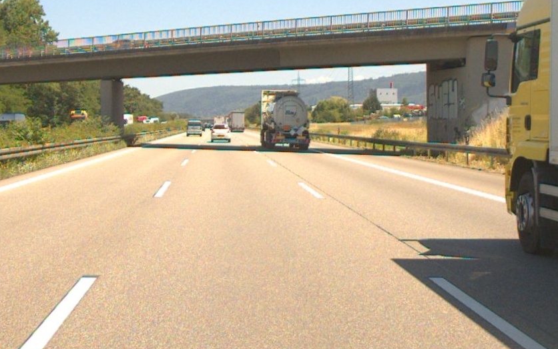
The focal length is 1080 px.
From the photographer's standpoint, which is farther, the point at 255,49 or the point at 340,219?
the point at 255,49

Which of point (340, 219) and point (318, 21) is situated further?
point (318, 21)

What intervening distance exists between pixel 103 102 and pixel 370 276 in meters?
65.9

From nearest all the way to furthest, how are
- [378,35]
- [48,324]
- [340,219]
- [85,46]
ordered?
[48,324] → [340,219] → [378,35] → [85,46]

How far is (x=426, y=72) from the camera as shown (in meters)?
68.1

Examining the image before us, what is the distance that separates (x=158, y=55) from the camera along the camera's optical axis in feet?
229

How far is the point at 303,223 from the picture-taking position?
17015 millimetres

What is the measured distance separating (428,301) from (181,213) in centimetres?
965

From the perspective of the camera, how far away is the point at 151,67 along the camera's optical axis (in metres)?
72.3

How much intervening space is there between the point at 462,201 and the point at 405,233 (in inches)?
263

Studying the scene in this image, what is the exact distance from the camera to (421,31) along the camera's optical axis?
57532 mm

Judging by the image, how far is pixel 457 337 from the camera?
797 cm

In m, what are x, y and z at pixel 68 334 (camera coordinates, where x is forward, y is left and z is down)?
(7.90, 1.54, 1.11)

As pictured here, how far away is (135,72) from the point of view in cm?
7340

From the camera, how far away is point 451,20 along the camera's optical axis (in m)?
57.8

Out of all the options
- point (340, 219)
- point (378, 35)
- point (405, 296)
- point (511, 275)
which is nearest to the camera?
point (405, 296)

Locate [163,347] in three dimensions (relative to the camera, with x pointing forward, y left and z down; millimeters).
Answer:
(7441, 795, 1135)

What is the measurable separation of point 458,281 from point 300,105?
54.9m

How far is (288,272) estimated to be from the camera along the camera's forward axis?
11352mm

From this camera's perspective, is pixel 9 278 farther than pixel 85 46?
No

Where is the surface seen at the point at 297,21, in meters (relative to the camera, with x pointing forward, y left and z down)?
(62.91, -1.07, -8.58)

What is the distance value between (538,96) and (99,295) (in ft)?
20.6

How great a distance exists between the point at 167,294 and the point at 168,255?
2.92 metres
